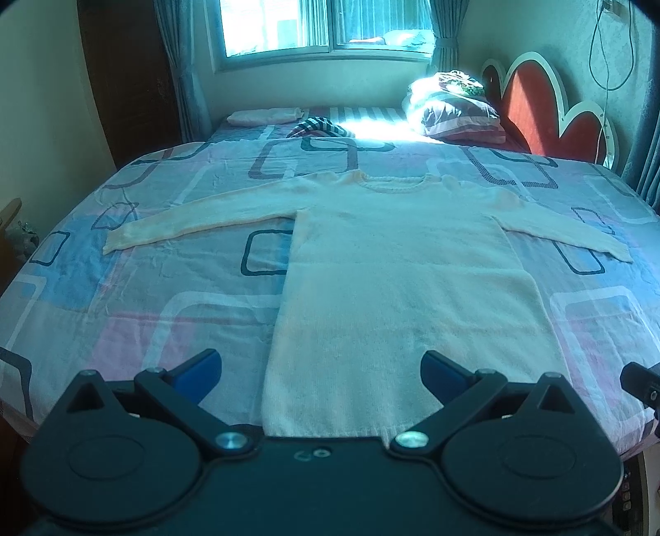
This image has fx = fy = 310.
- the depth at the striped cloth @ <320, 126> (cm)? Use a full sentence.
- The distance from the camera to the striped cloth @ <320, 126> is 120.3cm.
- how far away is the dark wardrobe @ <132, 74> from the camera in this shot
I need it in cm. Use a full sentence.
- The camera sees the dark wardrobe @ <132, 74> at a depth of 170.7cm.
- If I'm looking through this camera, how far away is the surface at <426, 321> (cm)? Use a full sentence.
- In this image, the depth of the surface at <426, 321> is roughly 35.4cm.
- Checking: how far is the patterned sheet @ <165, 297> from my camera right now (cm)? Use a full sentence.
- The distance between the lens and the patterned sheet @ <165, 297> is 40.2cm.
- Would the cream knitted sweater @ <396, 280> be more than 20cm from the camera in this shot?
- yes
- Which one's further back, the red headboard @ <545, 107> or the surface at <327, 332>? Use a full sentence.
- In terms of distance to the camera, between the red headboard @ <545, 107> and the surface at <327, 332> the larger belongs to the red headboard @ <545, 107>.
